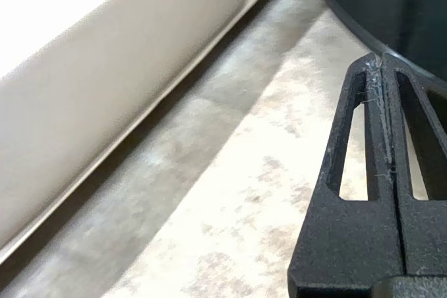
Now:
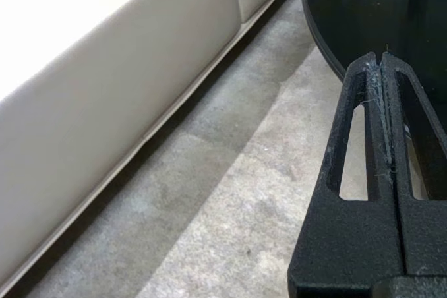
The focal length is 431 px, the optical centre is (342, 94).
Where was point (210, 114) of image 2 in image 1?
[219, 80]
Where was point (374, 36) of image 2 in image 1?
out of view
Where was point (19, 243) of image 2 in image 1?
[53, 178]
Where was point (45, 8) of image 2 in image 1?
out of view
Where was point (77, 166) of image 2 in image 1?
[102, 113]
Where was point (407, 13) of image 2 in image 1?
out of view
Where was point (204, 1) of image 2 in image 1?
out of view
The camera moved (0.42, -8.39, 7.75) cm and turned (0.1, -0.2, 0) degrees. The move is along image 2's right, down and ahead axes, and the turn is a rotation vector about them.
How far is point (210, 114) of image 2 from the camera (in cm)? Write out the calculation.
Match in image 1: (219, 80)
Lens distortion: small
With the camera's turn undone = (219, 80) rotated by (-0.1, 0.2, 0) degrees = (221, 81)
Shift in y = 81 - 114 = -33 px
Pixels from centre = 81 - 94 = -13 px
Depth = (focal length · move down - pixels from centre · move ahead) / shift = (431 · (-8.39) - (-13) · 7.75) / (-33) = (-3616.09 - (-100.75)) / (-33) = -3515.34 / (-33) = 106.5 cm
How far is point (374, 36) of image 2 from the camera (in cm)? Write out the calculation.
Match in image 1: out of view, so can't triangulate
Depth ≈ 57.8 cm
